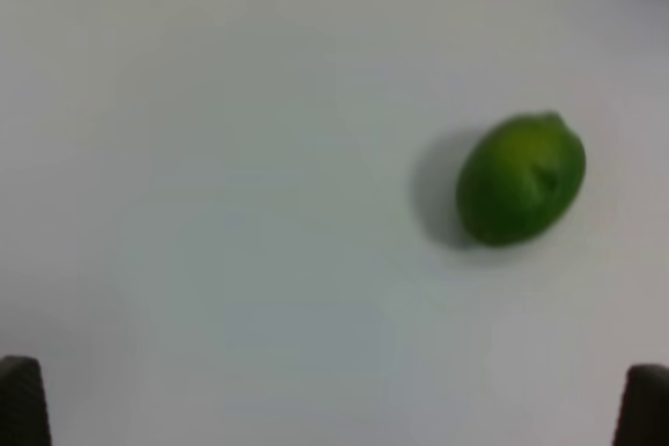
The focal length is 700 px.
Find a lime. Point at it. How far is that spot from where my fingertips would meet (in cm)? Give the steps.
Where the fingertips would meet: at (324, 406), depth ~ 12.4 cm
Lime: at (521, 177), depth ~ 38.7 cm
Ahead = object depth - fingertip depth = 38.7 - 12.4 = 26.3 cm
Right of the fingertips ~ 11.5 cm
Down from the fingertips ~ -6.1 cm
Distance = sqrt(ahead**2 + right**2 + down**2) = sqrt(26.3**2 + 11.5**2 + (-6.1)**2) = 29.3 cm
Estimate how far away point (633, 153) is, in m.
0.456
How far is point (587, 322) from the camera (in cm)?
43.2
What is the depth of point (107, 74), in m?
0.508
